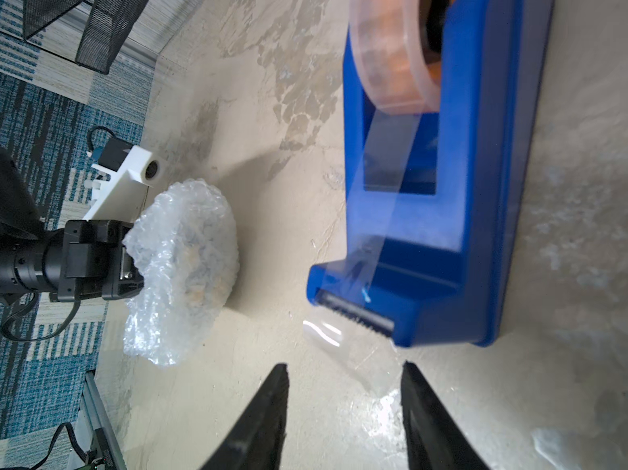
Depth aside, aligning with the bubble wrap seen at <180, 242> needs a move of 4.2 inches to the left and 0.0 inches up.
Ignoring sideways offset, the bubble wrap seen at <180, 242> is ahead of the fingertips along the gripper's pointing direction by 3.5 inches.
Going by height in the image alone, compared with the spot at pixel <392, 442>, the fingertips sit higher.
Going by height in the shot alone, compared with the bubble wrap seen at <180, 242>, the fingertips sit lower.
